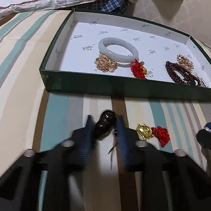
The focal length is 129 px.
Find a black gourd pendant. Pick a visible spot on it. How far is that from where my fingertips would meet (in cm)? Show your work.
Where the fingertips would meet: at (105, 121), depth ≈ 13.1 cm
Black gourd pendant: at (104, 125), depth ≈ 11.7 cm
Ahead = object depth − fingertip depth = 11.7 − 13.1 = -1.4 cm
Right of the fingertips ≈ -0.1 cm
Down from the fingertips ≈ 0.0 cm
Total distance = √(ahead² + right² + down²) = √((-1.4)² + (-0.1)² + 0.0²) = 1.4 cm
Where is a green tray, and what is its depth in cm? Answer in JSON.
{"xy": [126, 88], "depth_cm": 14.4}
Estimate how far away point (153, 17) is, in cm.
81.7
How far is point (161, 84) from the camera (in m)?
0.14
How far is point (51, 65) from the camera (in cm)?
15.3
